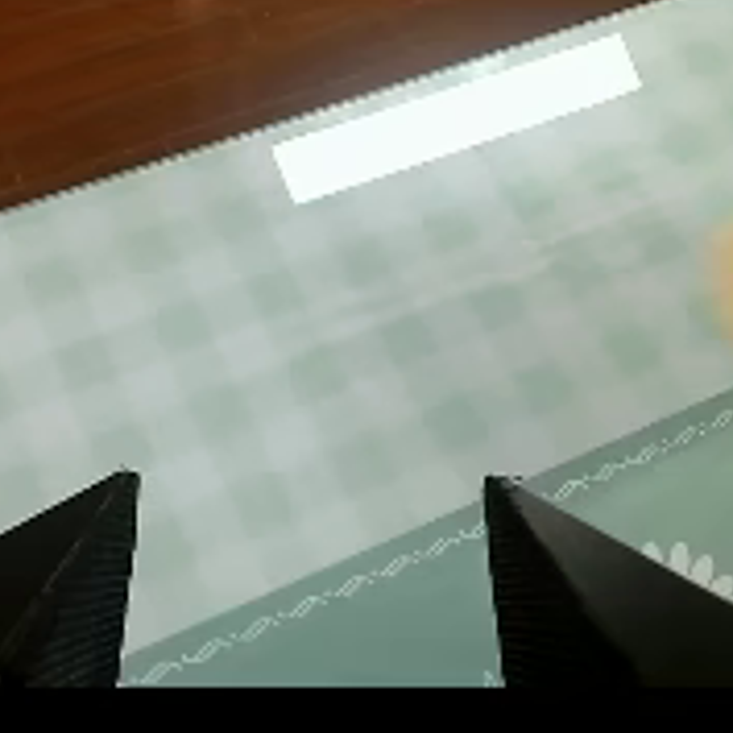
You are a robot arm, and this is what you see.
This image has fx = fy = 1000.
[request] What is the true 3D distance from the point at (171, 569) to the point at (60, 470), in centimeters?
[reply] It's about 10.8 centimeters.
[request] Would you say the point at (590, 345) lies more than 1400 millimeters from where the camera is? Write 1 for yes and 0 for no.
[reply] 0
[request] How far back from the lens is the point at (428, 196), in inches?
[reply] 32.7 inches from the camera.
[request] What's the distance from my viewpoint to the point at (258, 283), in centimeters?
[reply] That's 77.6 centimeters.
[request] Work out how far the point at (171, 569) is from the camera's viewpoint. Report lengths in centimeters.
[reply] I'd estimate 66.7 centimeters.
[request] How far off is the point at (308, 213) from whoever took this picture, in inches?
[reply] About 31.9 inches from the camera.
